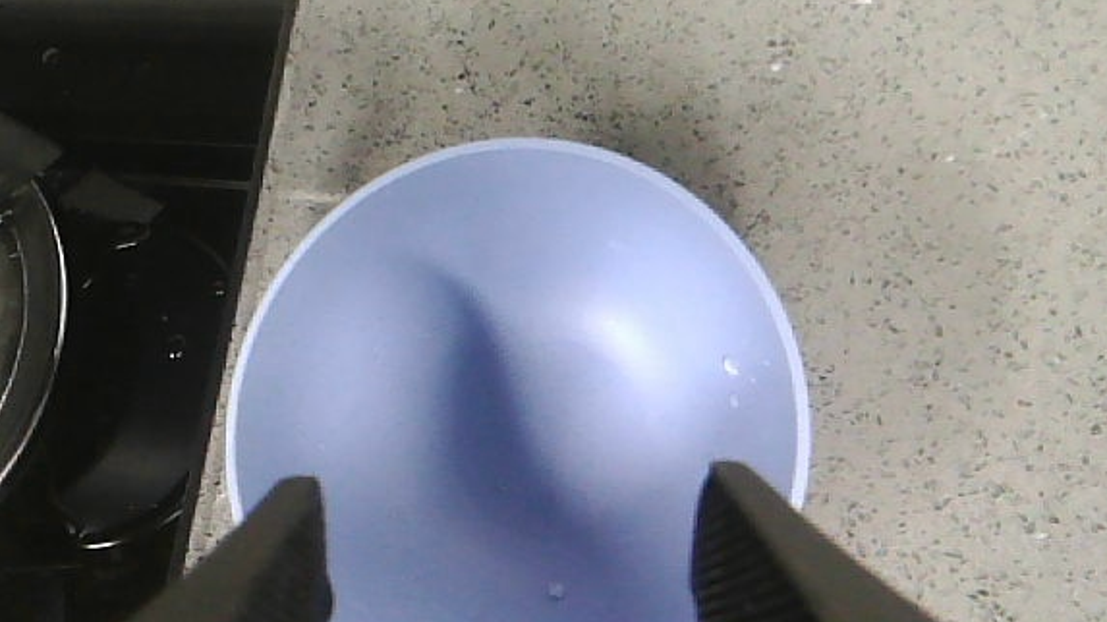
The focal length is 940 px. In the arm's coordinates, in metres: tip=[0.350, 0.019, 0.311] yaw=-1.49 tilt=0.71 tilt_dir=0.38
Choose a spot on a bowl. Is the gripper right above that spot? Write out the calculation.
Bowl: at (516, 344)
Where the gripper would land: (654, 559)
Offset right in the image ≈ -0.042 m
Offset up in the image ≈ 0.068 m
Image right, in the arm's axes = (cos(yaw), sin(yaw)) = (cos(-1.49), sin(-1.49)) = (0.081, -0.997)
Image up, in the arm's axes = (-sin(yaw), cos(yaw)) = (0.997, 0.081)
Move = offset right × image right + offset up × image up = -0.042 × (0.081, -0.997) + 0.068 × (0.997, 0.081) = (0.064, 0.047) m
Target = tip + move = (0.350, 0.019) + (0.064, 0.047) = (0.414, 0.066) m
Distance to move = √(0.064² + 0.047²) = 0.079 m
Lined up (within 0.02 m)? 0.079 ≥ 0.02, so no
